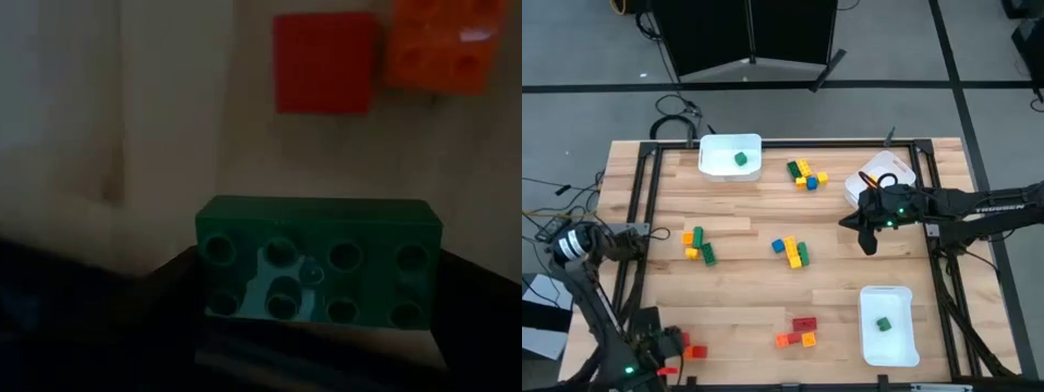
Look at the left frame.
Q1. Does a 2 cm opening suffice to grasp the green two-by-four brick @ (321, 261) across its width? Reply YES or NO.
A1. NO.

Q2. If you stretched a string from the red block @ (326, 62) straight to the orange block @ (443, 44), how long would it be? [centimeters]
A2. 3.5 cm.

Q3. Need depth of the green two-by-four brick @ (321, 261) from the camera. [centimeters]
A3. 8.7 cm.

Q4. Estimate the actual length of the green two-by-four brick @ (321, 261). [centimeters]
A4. 5.9 cm.

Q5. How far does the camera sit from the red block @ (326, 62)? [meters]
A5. 0.110 m.

